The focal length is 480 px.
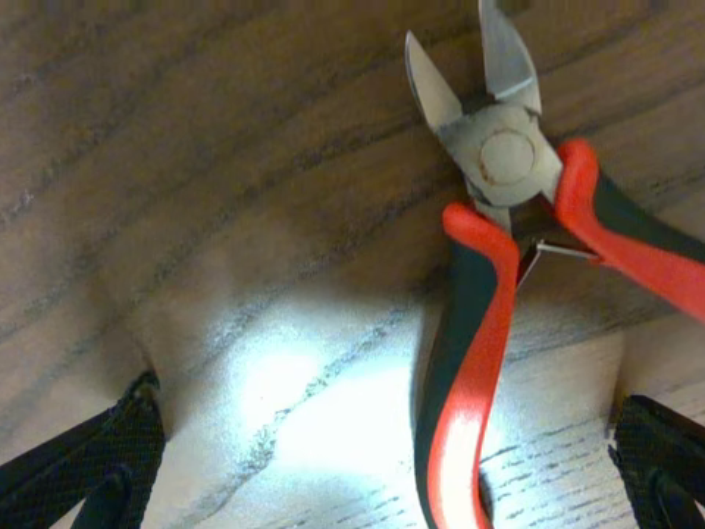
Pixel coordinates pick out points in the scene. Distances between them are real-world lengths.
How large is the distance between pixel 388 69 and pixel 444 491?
0.075 metres

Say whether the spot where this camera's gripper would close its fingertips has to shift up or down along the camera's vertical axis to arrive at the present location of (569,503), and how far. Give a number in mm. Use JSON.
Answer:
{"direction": "down", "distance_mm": 19}

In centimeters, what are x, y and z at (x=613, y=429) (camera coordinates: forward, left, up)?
(9.6, -5.5, -3.5)

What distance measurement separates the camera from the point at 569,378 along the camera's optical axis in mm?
92

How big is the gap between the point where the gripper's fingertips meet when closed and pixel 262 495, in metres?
0.033

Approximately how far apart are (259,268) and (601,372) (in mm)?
69

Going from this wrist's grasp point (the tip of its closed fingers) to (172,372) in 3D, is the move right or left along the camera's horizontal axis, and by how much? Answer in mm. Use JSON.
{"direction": "left", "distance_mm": 41}

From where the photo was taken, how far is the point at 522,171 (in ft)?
0.230

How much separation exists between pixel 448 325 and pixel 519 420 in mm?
32

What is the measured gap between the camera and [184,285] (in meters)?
0.089

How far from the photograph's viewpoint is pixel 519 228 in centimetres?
8.2

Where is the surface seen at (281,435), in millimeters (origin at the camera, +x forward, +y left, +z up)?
(100, 15, -36)

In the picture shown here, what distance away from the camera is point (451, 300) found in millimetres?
83

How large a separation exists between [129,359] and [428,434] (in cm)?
5.9

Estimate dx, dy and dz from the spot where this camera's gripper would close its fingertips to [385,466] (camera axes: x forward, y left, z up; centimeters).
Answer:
(0.7, -0.1, -0.9)

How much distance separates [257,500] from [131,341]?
45mm

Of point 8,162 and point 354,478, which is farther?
point 354,478

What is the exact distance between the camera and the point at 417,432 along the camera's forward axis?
0.090m

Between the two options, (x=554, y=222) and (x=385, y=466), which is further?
(x=385, y=466)

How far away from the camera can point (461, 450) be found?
84 millimetres

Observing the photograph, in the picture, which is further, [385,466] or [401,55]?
[385,466]

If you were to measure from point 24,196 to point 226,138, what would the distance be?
0.122 feet

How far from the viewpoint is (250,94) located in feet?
0.253

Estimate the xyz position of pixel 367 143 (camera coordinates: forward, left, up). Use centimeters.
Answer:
(7.9, -0.3, 2.0)

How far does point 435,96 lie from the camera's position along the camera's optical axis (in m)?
0.071
